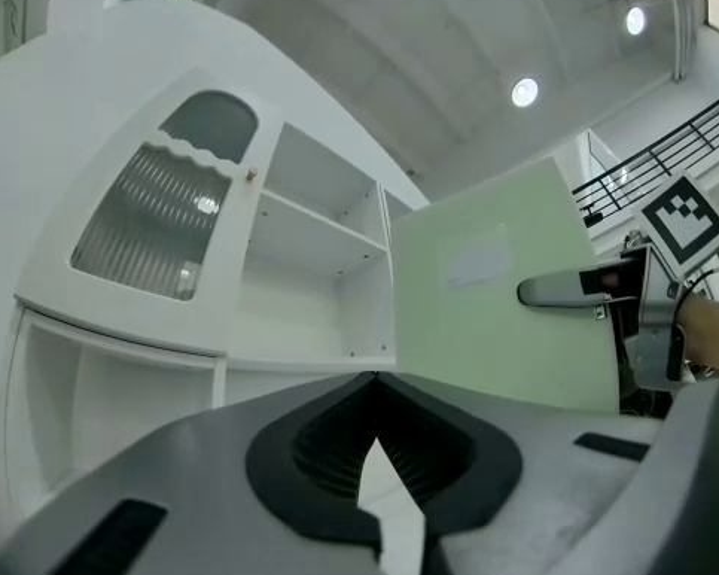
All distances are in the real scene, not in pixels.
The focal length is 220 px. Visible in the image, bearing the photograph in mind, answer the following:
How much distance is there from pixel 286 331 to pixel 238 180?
411 mm

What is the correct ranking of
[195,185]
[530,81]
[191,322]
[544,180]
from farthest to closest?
[530,81] → [195,185] → [191,322] → [544,180]

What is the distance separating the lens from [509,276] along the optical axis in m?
0.205

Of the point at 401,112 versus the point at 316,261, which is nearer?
the point at 316,261

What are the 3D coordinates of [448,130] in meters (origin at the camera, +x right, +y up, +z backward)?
(1.793, 3.180, -3.702)

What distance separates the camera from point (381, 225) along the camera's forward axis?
708 mm

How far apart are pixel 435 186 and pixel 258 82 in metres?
4.375

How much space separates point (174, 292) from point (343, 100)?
4429 mm

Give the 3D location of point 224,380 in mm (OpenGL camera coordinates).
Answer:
(-185, -130, -279)

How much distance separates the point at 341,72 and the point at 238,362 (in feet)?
14.499

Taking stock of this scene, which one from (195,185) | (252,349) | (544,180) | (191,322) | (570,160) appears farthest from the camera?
(570,160)

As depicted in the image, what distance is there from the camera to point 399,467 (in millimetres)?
92

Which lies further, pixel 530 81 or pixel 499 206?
pixel 530 81

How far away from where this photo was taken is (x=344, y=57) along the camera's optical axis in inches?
101.77

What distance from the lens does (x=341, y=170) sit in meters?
0.726

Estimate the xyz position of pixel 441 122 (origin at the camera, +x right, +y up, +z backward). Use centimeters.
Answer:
(159.5, 324.5, -357.9)

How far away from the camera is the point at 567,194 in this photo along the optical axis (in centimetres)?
15.6

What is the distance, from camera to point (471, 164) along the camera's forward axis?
4.037 metres

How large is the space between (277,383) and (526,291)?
575mm

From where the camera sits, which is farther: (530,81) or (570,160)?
(570,160)

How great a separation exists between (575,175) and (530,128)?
160.3 centimetres

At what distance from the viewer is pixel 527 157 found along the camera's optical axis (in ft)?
11.704

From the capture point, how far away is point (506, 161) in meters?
3.724
